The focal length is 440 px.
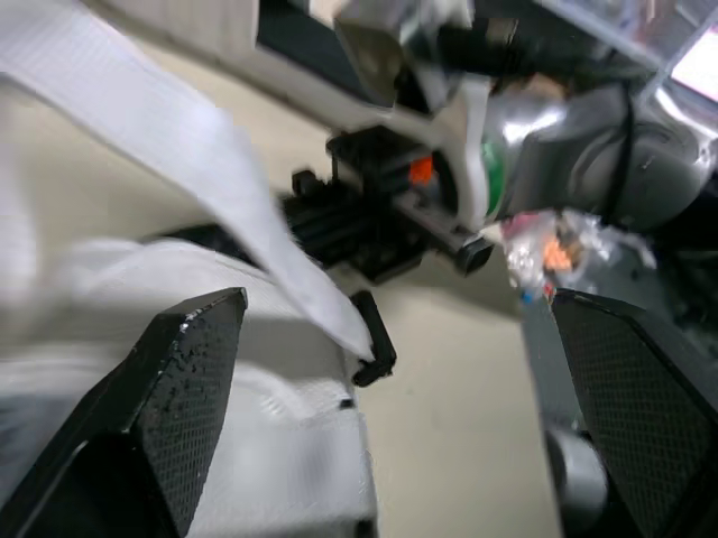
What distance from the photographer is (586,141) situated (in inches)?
7.94

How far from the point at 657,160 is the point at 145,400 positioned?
22.7 cm

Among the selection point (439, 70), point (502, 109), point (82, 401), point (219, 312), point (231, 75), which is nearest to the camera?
point (82, 401)

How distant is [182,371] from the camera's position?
7.0cm

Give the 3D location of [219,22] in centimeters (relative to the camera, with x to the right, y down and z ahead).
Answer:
(-9.2, -16.0, 28.4)

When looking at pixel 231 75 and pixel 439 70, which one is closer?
pixel 439 70

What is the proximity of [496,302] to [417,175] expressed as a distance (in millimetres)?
133

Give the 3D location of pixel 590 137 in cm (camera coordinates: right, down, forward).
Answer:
(10.5, -6.1, 20.1)

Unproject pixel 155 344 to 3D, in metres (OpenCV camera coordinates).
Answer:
(-0.032, 0.012, 0.069)

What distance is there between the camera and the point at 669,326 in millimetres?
73

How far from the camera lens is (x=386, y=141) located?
175mm

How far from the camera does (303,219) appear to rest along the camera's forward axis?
0.17 meters

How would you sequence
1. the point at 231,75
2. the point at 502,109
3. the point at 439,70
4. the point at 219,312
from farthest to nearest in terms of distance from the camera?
the point at 231,75, the point at 502,109, the point at 439,70, the point at 219,312

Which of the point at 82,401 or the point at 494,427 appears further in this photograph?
the point at 494,427

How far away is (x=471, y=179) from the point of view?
0.595 feet

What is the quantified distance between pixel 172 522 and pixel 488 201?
175mm

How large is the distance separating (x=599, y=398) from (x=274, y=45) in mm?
293

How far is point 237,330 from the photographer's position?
3.92 inches

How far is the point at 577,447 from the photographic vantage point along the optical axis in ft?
0.98

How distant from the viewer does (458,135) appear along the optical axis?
0.570 ft

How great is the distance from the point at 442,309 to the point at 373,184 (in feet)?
0.36
